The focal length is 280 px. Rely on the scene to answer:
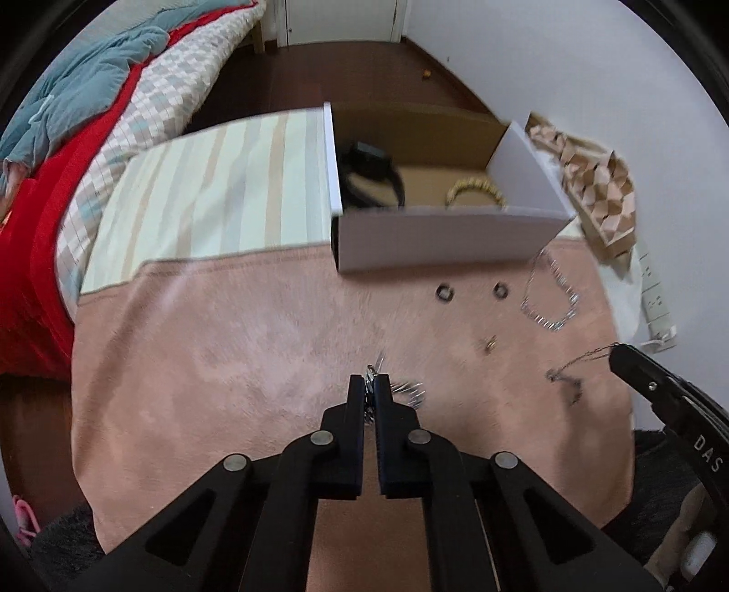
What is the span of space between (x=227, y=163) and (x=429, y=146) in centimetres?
20.8

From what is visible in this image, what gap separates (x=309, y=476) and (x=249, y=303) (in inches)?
6.16

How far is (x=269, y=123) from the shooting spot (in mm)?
265

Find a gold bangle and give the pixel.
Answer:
(477, 185)

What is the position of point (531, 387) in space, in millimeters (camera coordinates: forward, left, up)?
(190, -132, -62)

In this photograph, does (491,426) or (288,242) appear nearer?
(491,426)

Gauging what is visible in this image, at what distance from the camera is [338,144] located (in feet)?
0.703

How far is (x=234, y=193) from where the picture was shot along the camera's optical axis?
8.59 inches

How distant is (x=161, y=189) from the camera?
22.4 cm

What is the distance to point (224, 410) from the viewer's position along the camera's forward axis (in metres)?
0.166

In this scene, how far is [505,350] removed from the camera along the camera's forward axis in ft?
0.651

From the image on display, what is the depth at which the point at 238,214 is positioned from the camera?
0.215 meters

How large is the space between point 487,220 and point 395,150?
0.414ft

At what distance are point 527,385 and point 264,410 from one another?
7.76 inches

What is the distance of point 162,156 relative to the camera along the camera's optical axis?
9.54 inches

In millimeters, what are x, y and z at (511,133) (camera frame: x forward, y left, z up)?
(203, -140, 170)

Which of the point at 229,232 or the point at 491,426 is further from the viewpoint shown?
the point at 229,232

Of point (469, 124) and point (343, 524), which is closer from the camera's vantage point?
point (343, 524)
